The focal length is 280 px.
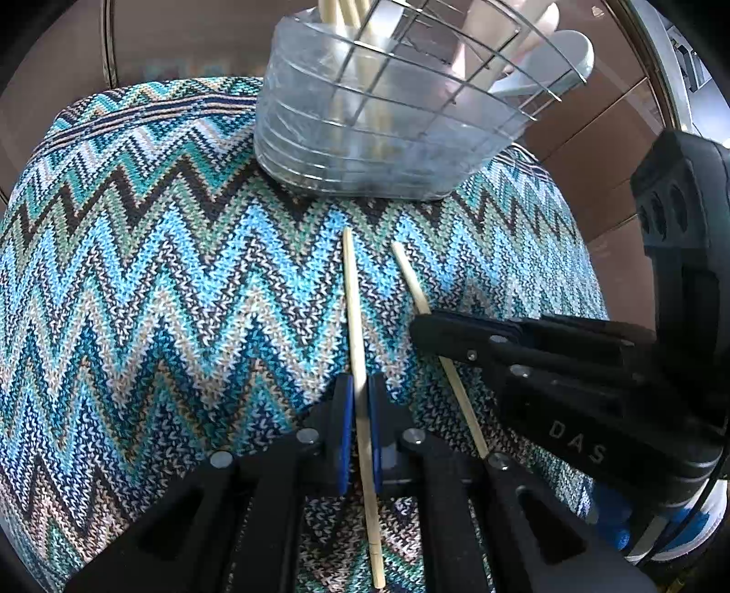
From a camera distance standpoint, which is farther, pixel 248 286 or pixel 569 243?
pixel 569 243

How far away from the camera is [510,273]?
0.187 metres

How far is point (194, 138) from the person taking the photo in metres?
0.126

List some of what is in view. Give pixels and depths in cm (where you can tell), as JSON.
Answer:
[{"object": "thin pale wooden chopstick", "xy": [356, 315], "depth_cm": 13.1}, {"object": "wire grid", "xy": [365, 151]}, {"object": "blue zigzag knitted cloth", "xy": [160, 297], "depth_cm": 10.0}]

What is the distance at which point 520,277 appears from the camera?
190mm

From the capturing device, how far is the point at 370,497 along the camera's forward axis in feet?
0.348

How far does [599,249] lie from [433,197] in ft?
3.085

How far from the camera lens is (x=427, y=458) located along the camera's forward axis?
0.069 metres

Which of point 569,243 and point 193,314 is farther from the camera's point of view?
point 569,243

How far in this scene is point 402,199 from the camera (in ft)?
0.549

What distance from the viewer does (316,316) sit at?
0.125 m

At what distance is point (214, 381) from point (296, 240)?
0.250 feet

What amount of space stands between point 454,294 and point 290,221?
10.1 centimetres

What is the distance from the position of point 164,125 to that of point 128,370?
15.4 cm

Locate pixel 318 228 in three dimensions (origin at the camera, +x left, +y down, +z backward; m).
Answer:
(0.022, -0.040, -0.139)

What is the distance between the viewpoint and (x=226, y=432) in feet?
0.315

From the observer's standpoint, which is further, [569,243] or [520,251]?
[569,243]

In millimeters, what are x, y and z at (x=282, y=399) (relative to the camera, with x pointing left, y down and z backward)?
(33, 38, -109)
